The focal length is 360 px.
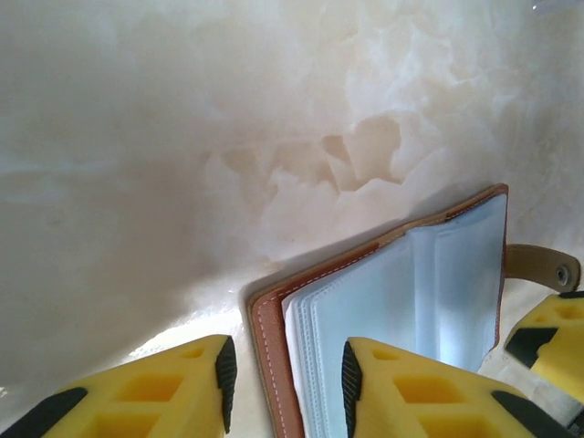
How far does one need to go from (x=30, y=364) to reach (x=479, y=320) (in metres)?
0.198

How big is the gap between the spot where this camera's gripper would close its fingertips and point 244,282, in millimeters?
29

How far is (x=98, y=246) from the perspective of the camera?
88 millimetres

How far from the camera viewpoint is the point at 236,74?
99 mm

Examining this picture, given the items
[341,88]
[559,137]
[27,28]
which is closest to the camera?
[27,28]

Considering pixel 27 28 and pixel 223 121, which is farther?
pixel 223 121

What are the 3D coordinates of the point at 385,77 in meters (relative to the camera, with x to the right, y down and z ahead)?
(0.037, -0.053, 0.132)

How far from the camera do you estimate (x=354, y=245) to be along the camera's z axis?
14.0 cm

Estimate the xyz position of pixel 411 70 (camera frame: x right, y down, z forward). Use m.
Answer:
(0.049, -0.059, 0.139)

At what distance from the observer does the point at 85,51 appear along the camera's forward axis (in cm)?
7.9

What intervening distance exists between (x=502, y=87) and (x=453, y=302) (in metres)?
0.110

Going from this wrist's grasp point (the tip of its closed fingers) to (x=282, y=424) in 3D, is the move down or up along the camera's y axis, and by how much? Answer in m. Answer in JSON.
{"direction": "down", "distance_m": 0.040}

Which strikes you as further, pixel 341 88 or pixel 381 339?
pixel 381 339

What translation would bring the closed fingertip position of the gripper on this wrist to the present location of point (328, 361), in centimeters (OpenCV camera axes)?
(1.4, 1.5, 3.4)

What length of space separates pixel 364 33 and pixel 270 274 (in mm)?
88

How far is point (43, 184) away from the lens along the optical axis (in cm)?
7.9

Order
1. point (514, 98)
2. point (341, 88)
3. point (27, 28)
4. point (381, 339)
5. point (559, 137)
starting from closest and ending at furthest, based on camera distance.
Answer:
point (27, 28), point (341, 88), point (381, 339), point (514, 98), point (559, 137)

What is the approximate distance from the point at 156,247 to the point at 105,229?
1.4 cm

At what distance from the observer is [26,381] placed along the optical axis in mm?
85

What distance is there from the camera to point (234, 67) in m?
0.099

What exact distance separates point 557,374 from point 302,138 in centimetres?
15.7

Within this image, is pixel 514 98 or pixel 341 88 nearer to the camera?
pixel 341 88

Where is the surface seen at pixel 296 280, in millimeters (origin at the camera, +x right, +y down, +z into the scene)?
(3, 20, 121)

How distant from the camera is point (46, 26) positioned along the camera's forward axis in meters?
0.074

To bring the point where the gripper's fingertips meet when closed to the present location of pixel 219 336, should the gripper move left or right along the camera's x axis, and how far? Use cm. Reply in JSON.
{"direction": "left", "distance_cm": 1.7}

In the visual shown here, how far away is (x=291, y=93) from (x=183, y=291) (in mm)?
68

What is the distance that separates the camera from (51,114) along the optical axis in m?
0.077
